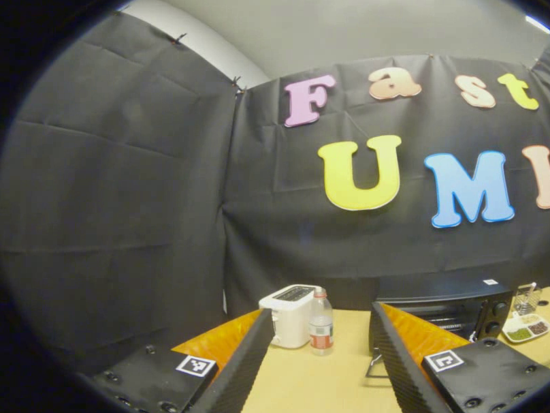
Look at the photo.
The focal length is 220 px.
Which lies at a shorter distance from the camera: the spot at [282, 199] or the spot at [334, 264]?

The spot at [334, 264] is closer.

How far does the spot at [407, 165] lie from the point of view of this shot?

Close to 72.9 centimetres.

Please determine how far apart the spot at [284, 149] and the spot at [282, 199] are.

Estimated: 29.4 centimetres.

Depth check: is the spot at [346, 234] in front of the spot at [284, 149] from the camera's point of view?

yep

